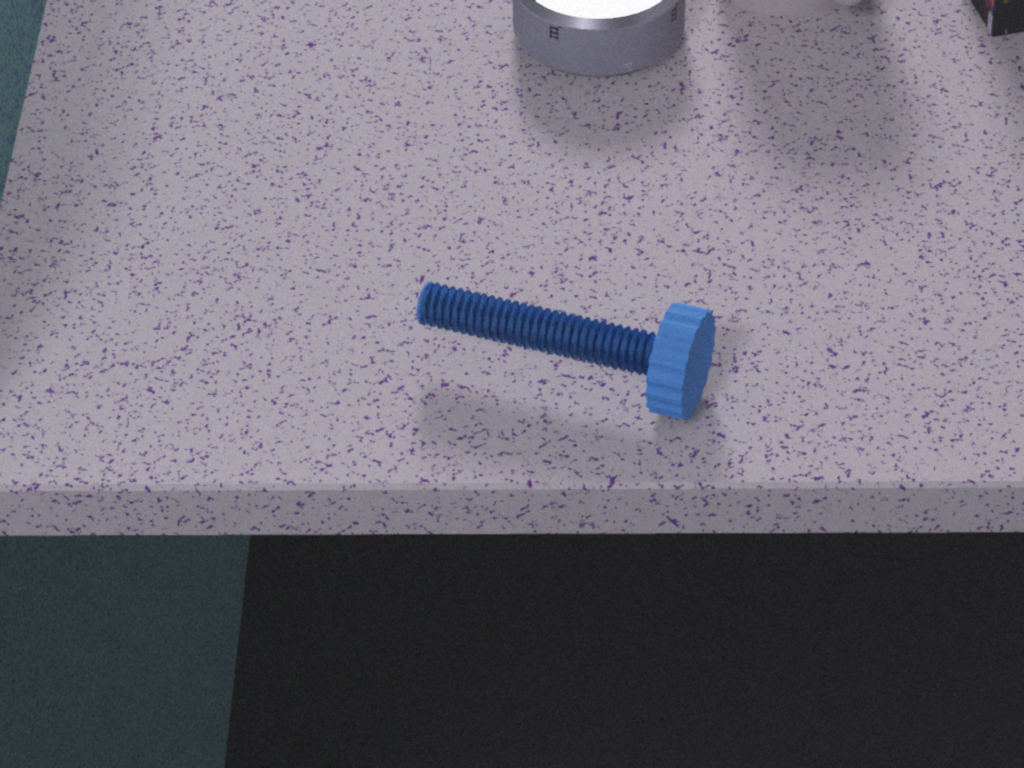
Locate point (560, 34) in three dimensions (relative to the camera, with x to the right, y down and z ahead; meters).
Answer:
(0.023, -0.168, 1.457)

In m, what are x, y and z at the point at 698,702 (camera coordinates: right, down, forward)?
(0.142, 0.243, 2.306)

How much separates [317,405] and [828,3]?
0.375 m

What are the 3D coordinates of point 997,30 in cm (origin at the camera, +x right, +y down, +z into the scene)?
(23.9, -17.4, 148.9)

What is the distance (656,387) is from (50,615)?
416 mm

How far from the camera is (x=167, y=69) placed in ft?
4.874

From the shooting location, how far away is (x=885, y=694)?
90.88 inches

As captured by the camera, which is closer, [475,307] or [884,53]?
[475,307]

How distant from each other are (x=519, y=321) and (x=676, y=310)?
2.74 inches

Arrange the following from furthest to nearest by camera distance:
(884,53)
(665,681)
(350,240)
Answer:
1. (665,681)
2. (884,53)
3. (350,240)

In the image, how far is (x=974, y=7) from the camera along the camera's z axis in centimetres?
151.0

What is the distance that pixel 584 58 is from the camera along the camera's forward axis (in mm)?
1462

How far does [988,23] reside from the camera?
4.901ft

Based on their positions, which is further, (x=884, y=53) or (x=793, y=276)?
(x=884, y=53)

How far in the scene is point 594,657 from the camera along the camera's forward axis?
7.686 ft

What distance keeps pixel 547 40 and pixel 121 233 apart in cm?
23.1

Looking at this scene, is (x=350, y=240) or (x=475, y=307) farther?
(x=350, y=240)

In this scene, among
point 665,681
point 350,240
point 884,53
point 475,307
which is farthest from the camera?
point 665,681

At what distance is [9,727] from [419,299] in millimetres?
304

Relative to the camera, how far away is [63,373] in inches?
51.94

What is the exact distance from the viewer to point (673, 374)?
1260 millimetres

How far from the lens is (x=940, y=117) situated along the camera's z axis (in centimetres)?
144.4

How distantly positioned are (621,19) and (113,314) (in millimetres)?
290
